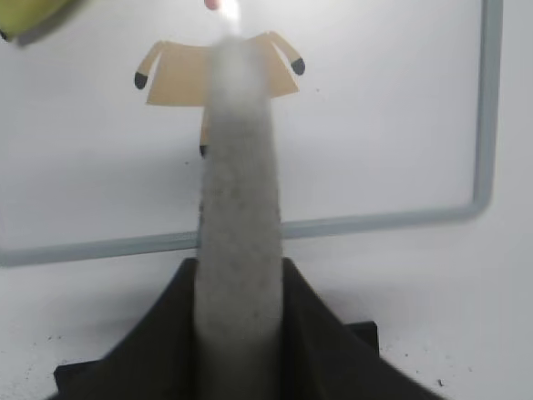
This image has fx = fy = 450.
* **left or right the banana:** Left
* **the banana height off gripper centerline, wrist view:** Up by 6.7 centimetres
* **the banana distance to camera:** 15.6 centimetres
